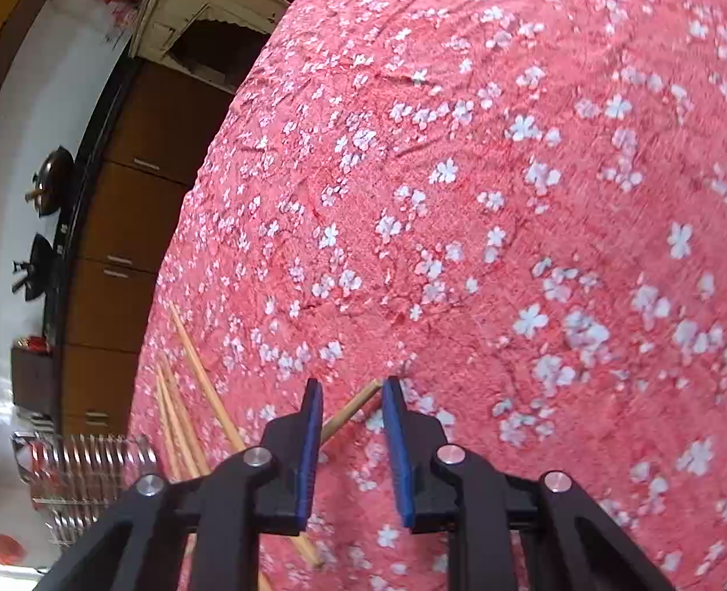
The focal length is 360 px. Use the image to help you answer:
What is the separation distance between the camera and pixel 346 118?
0.589 feet

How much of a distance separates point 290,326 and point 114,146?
1.27m

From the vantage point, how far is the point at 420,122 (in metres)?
0.14

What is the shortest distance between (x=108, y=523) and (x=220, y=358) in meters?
0.18

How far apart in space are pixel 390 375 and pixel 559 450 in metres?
0.07

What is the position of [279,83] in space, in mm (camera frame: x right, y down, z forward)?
(-68, -175, 249)

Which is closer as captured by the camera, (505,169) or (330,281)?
(505,169)

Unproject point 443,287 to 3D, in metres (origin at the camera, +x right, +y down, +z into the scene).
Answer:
(0.028, -0.003, 0.122)

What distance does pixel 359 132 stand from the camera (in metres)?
0.17

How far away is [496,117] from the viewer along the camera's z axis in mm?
117

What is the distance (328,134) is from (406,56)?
6.4 cm

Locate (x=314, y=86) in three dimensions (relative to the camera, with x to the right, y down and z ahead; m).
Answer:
(-0.033, -0.144, 0.212)

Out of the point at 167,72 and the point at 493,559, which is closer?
the point at 493,559

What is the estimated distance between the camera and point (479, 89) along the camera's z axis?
0.12 meters

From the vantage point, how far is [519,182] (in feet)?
0.35

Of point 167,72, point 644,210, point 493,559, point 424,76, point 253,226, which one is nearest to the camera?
point 493,559

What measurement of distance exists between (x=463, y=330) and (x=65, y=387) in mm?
1694

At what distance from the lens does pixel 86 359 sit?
113.8cm

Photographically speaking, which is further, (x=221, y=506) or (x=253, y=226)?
(x=253, y=226)

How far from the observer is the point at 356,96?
17.8 centimetres

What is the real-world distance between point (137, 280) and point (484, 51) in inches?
56.78

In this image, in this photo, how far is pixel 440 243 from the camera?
12.6 cm

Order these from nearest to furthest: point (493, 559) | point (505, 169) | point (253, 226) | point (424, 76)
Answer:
point (493, 559), point (505, 169), point (424, 76), point (253, 226)
